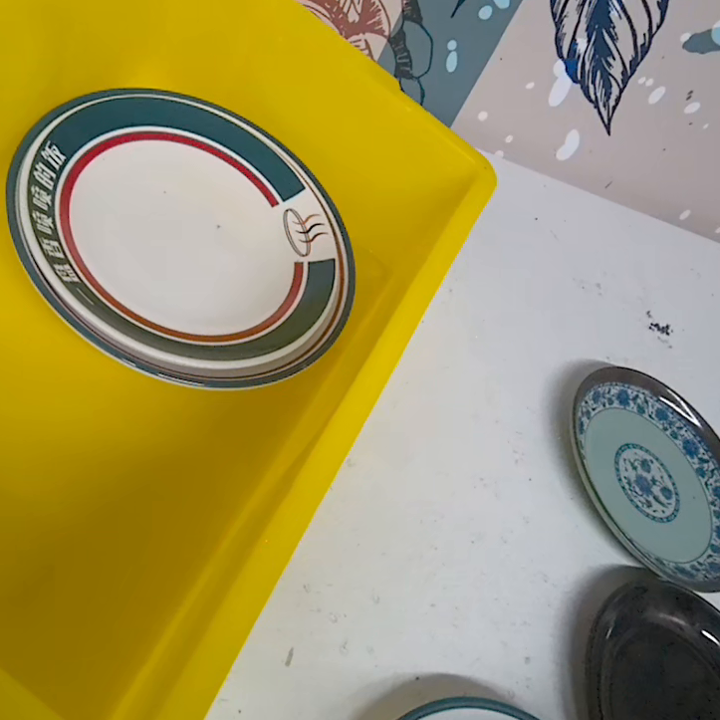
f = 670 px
Before grasping, the arm should get the green-rimmed plate at pixel (181, 241) into the image centre. Should the camera yaw left or right?
=> Left.
Is a rightward sweep from the image centre the one that risks meeting the green-rimmed plate at pixel (181, 241)?
=> No.
